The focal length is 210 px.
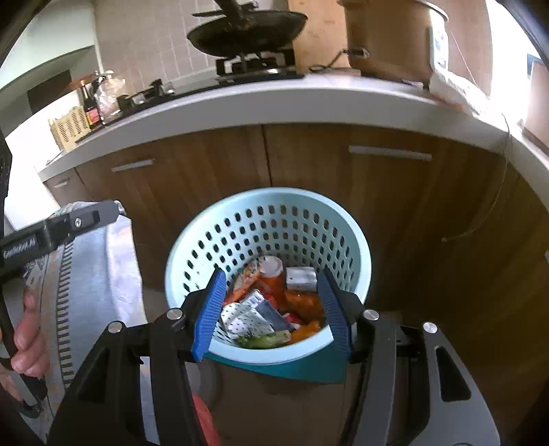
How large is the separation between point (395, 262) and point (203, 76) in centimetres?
95.6

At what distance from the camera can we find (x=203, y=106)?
0.26 metres

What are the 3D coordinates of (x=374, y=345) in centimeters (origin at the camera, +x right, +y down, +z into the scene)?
(3.5, 4.2, 5.7)

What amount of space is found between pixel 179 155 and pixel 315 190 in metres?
0.25

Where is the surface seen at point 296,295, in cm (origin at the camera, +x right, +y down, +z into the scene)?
(4.2, 13.3, 37.1)

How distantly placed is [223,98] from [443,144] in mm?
339

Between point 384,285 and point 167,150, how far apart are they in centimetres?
64.1

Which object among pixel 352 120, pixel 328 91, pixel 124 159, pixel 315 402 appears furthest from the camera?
pixel 315 402

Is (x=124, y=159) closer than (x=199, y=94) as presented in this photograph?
No

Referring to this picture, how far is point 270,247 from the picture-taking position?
1.393 ft

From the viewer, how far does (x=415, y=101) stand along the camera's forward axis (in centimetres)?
19.7

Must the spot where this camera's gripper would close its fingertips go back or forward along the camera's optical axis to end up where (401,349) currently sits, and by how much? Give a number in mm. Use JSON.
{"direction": "back", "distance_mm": 67}

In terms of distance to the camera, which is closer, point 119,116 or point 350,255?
point 350,255

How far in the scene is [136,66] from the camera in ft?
2.10

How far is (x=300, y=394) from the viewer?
1.864 feet

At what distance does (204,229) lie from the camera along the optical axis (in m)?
0.33

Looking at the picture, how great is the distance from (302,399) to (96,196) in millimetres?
960

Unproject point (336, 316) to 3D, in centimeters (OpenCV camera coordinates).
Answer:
(2.8, 4.2, 8.5)

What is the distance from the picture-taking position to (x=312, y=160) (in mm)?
318

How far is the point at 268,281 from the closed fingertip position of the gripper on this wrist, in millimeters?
258

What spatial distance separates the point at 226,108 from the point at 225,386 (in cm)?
86.6

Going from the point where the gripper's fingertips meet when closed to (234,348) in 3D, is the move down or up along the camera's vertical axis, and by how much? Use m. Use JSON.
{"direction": "down", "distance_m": 0.085}

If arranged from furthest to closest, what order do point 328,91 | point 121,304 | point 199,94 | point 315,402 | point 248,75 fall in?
point 315,402
point 248,75
point 199,94
point 328,91
point 121,304

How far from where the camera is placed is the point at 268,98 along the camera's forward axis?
0.24 m

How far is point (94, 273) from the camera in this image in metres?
0.19

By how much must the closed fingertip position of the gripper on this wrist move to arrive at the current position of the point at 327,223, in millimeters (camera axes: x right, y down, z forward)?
(83, -35, 195)

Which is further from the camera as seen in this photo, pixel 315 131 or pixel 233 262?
pixel 233 262
